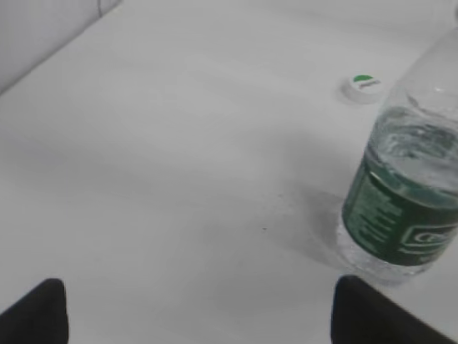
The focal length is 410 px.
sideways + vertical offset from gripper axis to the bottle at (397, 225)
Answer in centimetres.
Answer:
11.4 cm to the right, 2.9 cm down
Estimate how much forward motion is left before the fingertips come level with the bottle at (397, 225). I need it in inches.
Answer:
4.4 in
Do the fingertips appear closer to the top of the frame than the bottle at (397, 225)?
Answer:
no
